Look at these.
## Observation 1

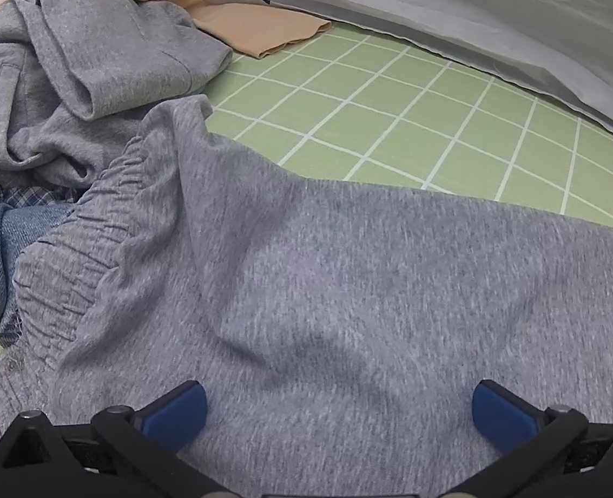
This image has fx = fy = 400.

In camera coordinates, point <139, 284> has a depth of 15.3 cm.
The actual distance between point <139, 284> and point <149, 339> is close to 2.2 cm.
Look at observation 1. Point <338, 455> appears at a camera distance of 11.8 cm.
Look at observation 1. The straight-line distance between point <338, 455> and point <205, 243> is 9.0 cm.
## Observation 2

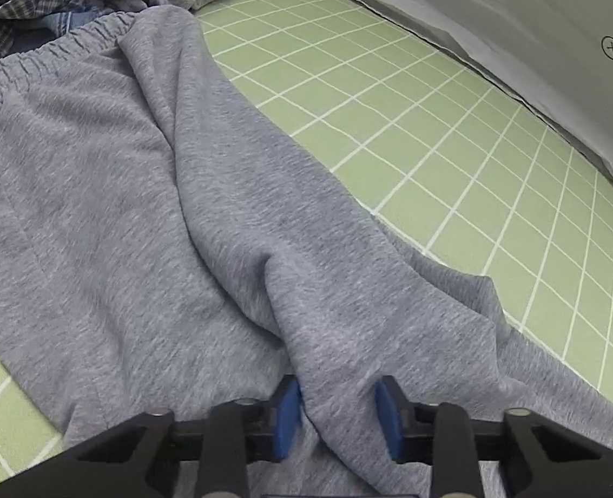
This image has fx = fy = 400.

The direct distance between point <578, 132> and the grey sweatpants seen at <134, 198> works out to 42.8 cm.
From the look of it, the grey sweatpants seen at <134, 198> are 17.6 cm from the camera.
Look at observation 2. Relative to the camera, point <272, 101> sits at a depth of 27.7 cm.
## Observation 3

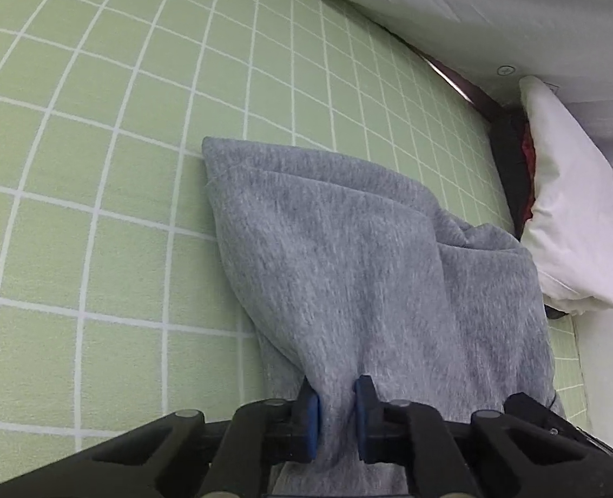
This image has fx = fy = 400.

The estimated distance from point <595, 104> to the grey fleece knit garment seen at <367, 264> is 58.4 cm.
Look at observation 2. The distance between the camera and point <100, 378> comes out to 13.2 cm.
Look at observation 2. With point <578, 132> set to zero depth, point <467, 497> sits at -30.2 cm.
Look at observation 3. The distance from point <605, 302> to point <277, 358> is 47.3 cm.
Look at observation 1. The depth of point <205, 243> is 15.1 cm.
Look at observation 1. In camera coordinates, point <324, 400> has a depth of 13.0 cm.
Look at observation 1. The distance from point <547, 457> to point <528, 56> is 29.5 cm.
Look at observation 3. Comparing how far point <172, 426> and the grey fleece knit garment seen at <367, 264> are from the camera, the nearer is point <172, 426>.
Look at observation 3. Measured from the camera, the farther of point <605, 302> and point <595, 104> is point <595, 104>.
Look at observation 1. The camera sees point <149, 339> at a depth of 14.6 cm.
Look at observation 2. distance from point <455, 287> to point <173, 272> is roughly 12.3 cm
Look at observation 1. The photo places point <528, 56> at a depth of 25.2 cm.
